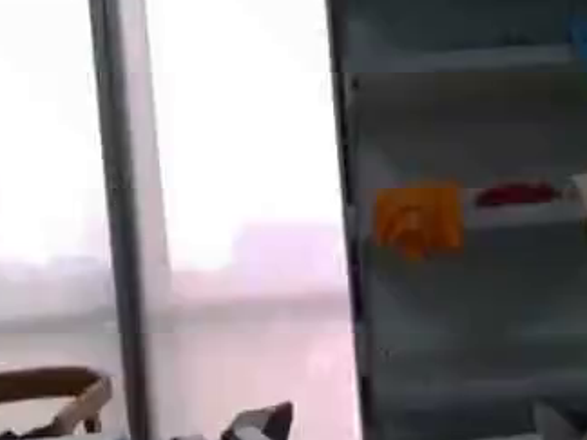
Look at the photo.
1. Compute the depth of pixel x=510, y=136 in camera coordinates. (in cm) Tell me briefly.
Pixel x=510, y=136 has a depth from the camera of 159 centimeters.
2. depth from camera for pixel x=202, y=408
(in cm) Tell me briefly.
The z-distance from the camera to pixel x=202, y=408 is 183 centimeters.
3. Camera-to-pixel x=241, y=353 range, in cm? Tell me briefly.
The camera sees pixel x=241, y=353 at a depth of 182 centimeters.
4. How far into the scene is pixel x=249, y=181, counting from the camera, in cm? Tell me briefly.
Along the camera's viewing axis, pixel x=249, y=181 is 185 centimeters out.
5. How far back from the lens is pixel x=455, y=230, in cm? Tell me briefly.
In this image, the depth of pixel x=455, y=230 is roughly 119 centimeters.
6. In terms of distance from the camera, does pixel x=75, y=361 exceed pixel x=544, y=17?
Yep.
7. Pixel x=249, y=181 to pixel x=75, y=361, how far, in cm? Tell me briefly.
The Euclidean distance from pixel x=249, y=181 to pixel x=75, y=361 measures 76 centimeters.
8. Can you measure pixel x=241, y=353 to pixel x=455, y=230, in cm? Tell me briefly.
The direct distance between pixel x=241, y=353 and pixel x=455, y=230 works out to 88 centimeters.
